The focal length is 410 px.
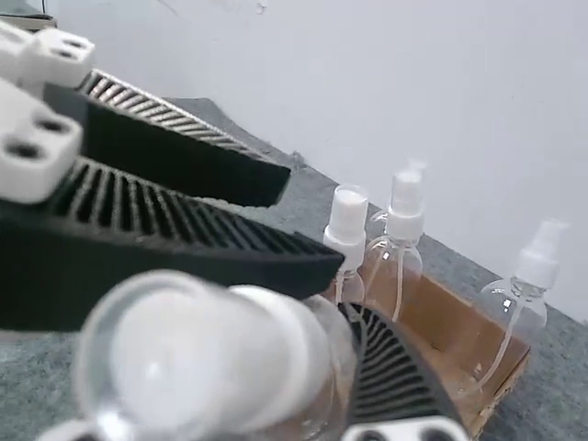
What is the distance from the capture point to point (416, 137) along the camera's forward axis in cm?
57.5

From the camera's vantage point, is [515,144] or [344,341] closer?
[344,341]

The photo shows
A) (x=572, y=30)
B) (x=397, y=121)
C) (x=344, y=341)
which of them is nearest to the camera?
(x=344, y=341)

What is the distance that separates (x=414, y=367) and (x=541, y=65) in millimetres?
477

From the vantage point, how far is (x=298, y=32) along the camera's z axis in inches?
24.66

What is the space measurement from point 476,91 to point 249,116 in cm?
39.5

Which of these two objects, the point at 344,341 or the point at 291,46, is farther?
the point at 291,46

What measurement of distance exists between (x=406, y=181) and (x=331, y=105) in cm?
40.1

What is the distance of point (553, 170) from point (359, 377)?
491 mm

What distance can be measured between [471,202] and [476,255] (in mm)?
76

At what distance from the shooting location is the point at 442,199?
583 mm

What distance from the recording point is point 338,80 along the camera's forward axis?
0.613 meters

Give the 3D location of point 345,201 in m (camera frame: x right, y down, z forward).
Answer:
(0.023, -0.010, 0.216)

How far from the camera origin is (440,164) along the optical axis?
0.566 m

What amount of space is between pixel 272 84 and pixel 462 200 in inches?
14.00

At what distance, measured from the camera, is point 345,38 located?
1.913 feet

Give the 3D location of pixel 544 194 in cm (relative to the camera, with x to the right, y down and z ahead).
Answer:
(29.0, -3.3, 49.8)

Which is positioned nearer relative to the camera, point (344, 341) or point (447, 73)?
point (344, 341)

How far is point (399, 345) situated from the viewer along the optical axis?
0.099 metres

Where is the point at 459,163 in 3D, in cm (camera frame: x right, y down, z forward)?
(20.8, -7.7, 54.9)

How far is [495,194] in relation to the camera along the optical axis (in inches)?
20.99

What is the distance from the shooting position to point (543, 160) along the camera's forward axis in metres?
0.488

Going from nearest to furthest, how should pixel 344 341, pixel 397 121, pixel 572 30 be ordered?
pixel 344 341 → pixel 572 30 → pixel 397 121
